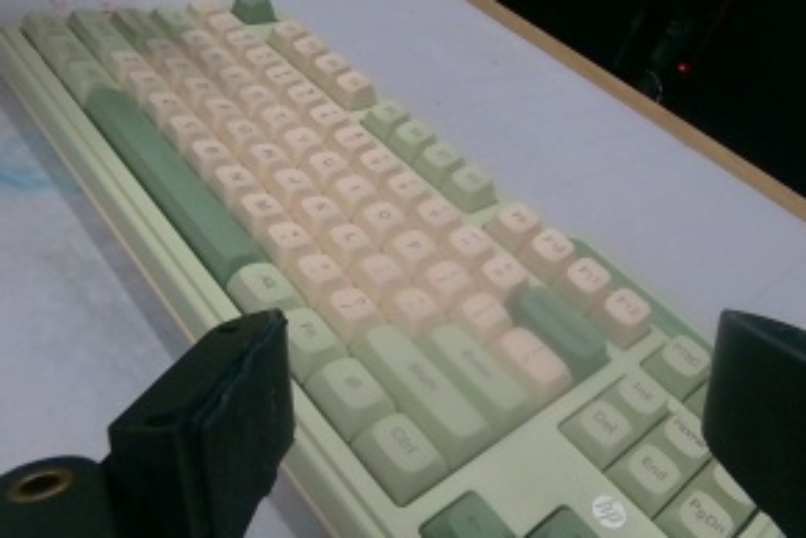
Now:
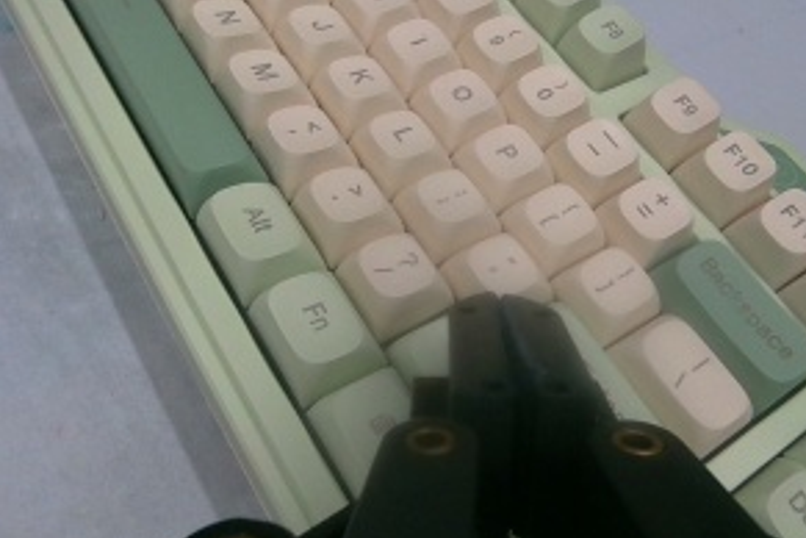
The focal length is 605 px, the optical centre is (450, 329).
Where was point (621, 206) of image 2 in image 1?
[484, 271]
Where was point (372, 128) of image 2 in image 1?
[331, 234]
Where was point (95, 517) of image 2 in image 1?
hidden
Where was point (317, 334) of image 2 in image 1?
[309, 338]
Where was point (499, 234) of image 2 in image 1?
[412, 287]
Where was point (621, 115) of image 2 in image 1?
[483, 225]
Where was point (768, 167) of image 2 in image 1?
[569, 247]
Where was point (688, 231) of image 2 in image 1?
[525, 282]
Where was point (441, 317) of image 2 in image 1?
[382, 330]
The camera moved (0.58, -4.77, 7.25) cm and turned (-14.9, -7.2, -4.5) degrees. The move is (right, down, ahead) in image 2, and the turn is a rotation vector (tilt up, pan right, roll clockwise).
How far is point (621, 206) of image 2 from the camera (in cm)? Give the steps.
Same point in image 1: (484, 271)
Lens distortion: small
Corrected for the turn = (484, 271) rotated by (14.9, 7.2, 4.5) degrees = (577, 108)
Disparity in y = 108 − 206 = -98 px
Pixels from centre = 108 − 329 = -221 px
Depth = (focal length × move down − pixels from centre × move ahead) ÷ disparity = (605 × (-4.77) − (-221) × 7.25) ÷ (-98) = (-2885.85 − (-1602.25)) ÷ (-98) = -1283.6 ÷ (-98) = 13.1 cm
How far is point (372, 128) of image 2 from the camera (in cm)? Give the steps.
Same point in image 1: (331, 234)
Lens distortion: small
Corrected for the turn = (331, 234) rotated by (14.9, 7.2, 4.5) degrees = (417, 58)
Disparity in y = 58 − 128 = -70 px
Pixels from centre = 58 − 329 = -271 px
Depth = (focal length × move down − pixels from centre × move ahead) ÷ disparity = (605 × (-4.77) − (-271) × 7.25) ÷ (-70) = (-2885.85 − (-1964.75)) ÷ (-70) = -921.1 ÷ (-70) = 13.2 cm
